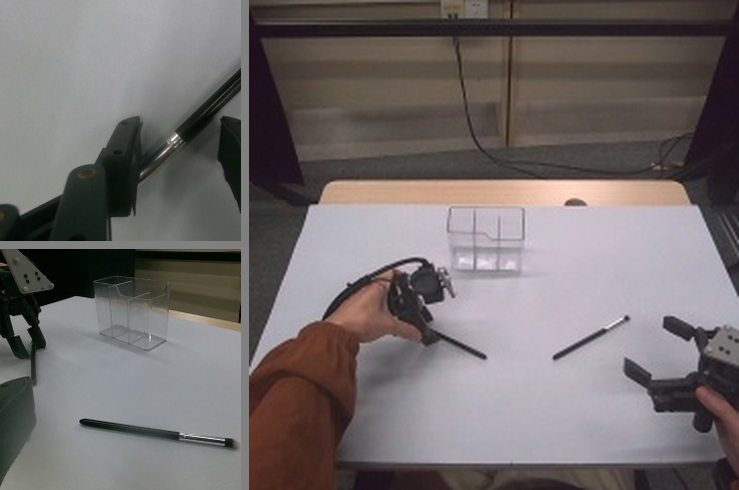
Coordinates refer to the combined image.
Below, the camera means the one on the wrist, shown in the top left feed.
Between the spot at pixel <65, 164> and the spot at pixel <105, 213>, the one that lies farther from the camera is the spot at pixel <65, 164>.
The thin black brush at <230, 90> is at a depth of 97 mm.
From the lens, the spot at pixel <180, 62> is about 103 mm away.
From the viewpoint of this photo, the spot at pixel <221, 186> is 104 mm away.
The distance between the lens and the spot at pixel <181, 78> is 103 mm.
